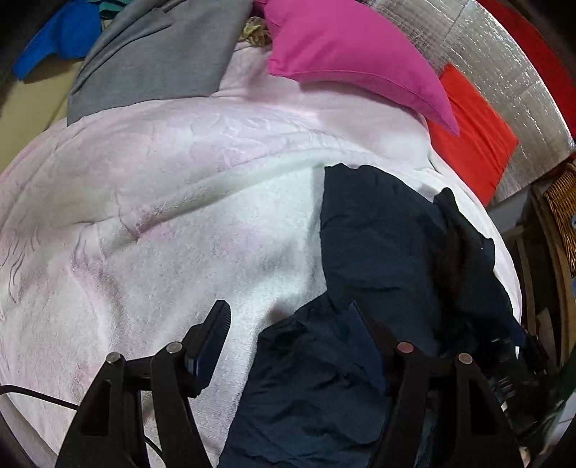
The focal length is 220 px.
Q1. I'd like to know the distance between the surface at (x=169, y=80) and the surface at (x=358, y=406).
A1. I get 0.438 m.

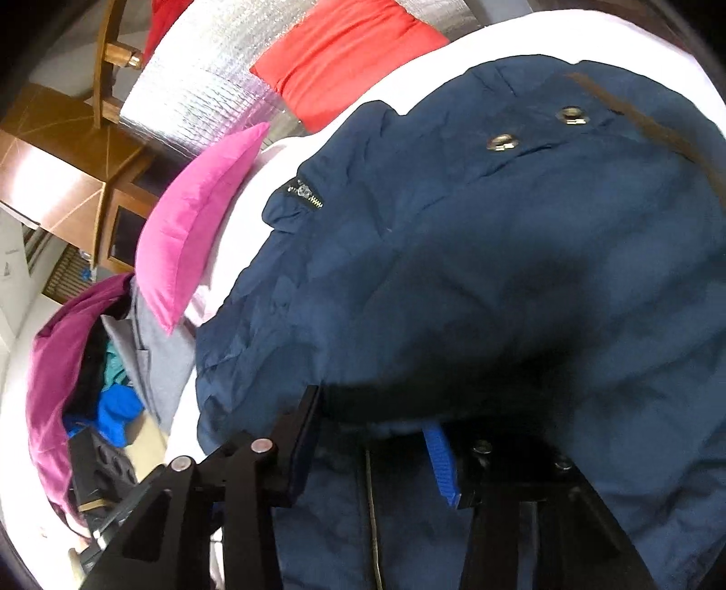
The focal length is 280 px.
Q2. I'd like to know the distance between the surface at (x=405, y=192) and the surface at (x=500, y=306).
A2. I get 0.074 m.

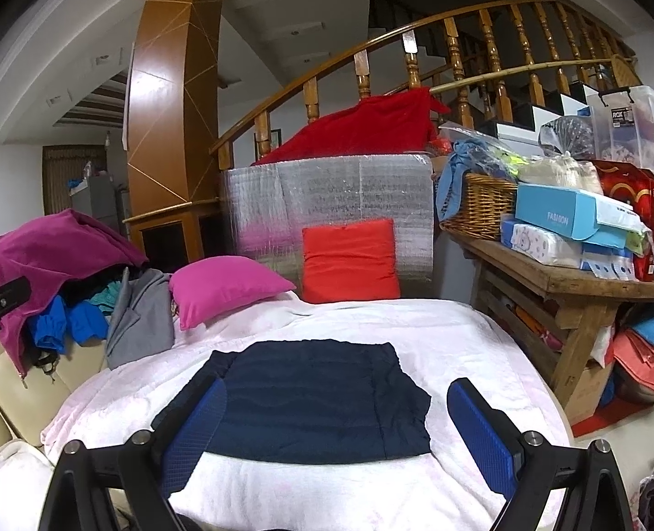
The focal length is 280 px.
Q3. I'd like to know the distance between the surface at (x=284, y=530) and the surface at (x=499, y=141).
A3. I get 1.101 m.

